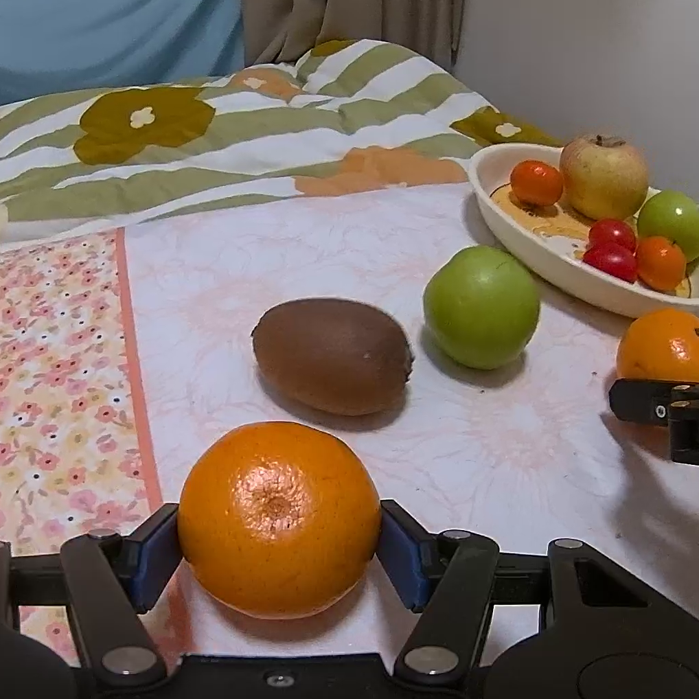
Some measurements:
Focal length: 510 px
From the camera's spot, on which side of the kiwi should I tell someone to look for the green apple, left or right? right
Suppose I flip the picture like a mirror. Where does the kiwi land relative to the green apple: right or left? right
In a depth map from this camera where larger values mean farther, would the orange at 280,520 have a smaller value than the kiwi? yes
